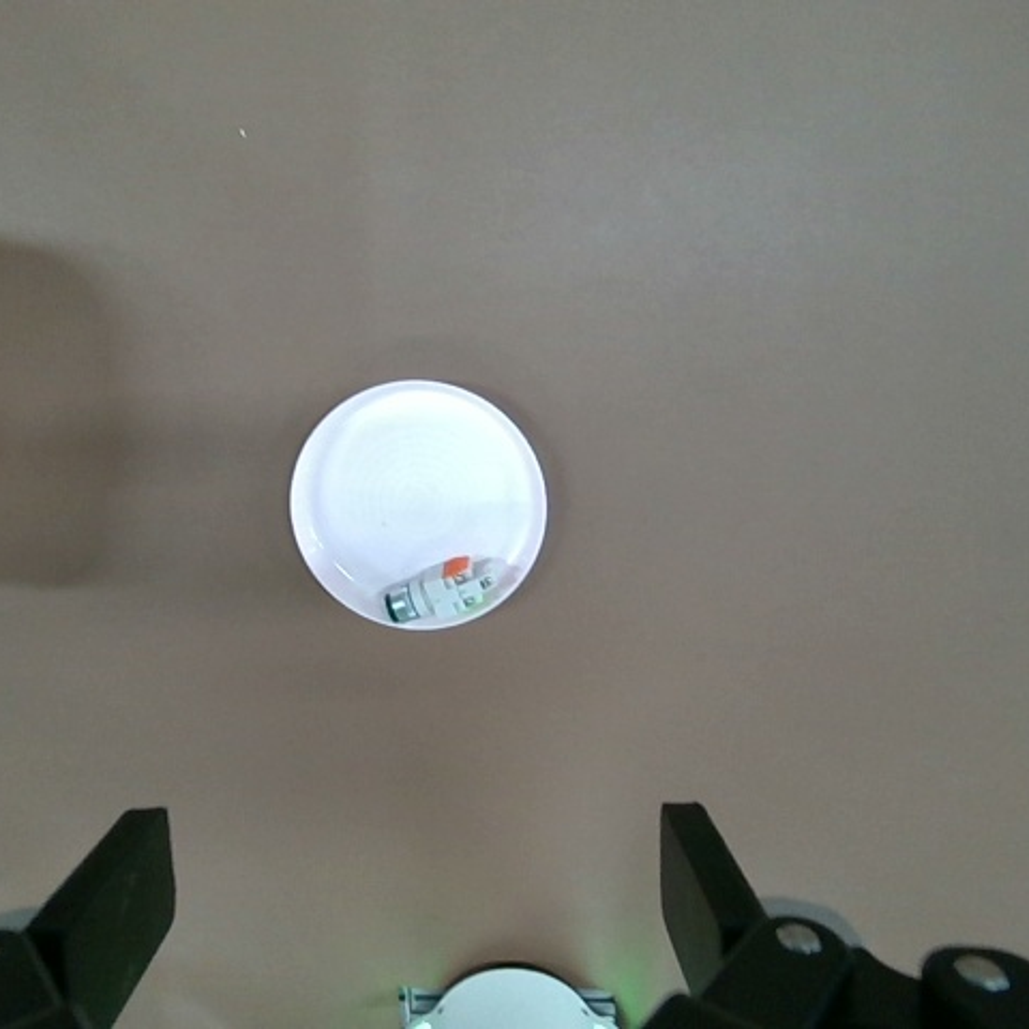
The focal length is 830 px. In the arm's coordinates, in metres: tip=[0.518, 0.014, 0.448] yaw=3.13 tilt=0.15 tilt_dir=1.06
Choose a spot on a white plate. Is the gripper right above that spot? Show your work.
White plate: at (412, 481)
Where the gripper would land: (493, 451)
Gap right in the picture: about -0.059 m
Gap up in the picture: about -0.022 m
Picture right, in the arm's axes = (cos(yaw), sin(yaw)) = (cos(3.13), sin(3.13)) = (-1.000, 0.012)
Picture up, in the arm's axes = (-sin(yaw), cos(yaw)) = (-0.012, -1.000)
Move = gap right * picture right + gap up * picture up = -0.059 * (-1.000, 0.012) + (-0.022) * (-0.012, -1.000) = (0.059, 0.021) m
Goal = tip + move = (0.518, 0.014) + (0.059, 0.021) = (0.577, 0.035) m
Distance to move = sqrt(0.059^2 + 0.021^2) = 0.063 m
Lined up (within 0.02 m)? 0.063 >= 0.02, so no
